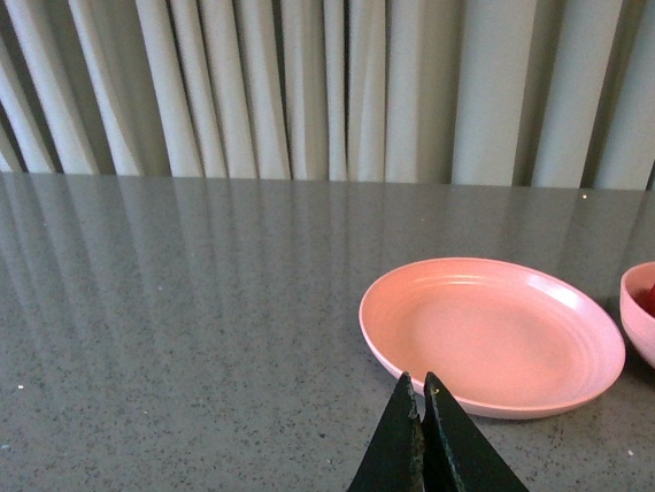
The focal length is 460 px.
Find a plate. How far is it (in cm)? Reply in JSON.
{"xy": [522, 347], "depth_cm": 35.6}
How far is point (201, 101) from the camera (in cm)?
66.7
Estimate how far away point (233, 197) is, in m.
0.659
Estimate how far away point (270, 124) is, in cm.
68.4
